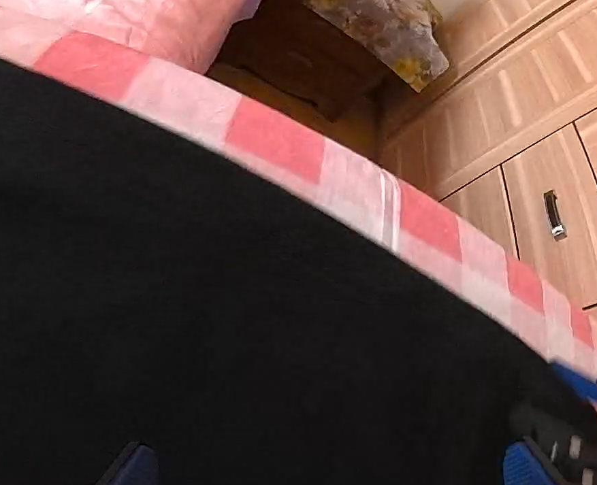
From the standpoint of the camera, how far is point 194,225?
19.4cm

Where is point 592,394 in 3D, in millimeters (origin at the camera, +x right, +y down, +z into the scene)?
(211, 99, 233)

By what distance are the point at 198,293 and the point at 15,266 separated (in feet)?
0.271

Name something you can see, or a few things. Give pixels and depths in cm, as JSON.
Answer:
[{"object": "pink-and-white checked sheet", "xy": [265, 137], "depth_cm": 23.9}, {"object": "floral cover", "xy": [356, 9], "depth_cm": 101.6}]

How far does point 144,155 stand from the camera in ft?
0.640

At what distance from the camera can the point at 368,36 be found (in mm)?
1069

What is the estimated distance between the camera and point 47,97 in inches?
7.08

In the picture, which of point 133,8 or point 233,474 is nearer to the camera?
point 233,474

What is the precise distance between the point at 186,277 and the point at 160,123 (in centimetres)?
8.6

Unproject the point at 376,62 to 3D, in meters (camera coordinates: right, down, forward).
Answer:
(0.212, -0.535, 1.136)

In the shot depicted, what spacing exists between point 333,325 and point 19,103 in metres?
0.201

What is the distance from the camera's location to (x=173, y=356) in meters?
0.163

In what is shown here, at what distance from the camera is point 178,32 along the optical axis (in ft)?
1.452

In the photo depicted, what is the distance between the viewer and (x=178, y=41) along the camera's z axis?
0.445m

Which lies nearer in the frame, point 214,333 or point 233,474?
point 233,474

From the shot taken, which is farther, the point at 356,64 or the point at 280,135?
the point at 356,64

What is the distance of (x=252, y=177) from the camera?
220 mm

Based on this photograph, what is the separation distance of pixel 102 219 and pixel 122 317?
0.045m
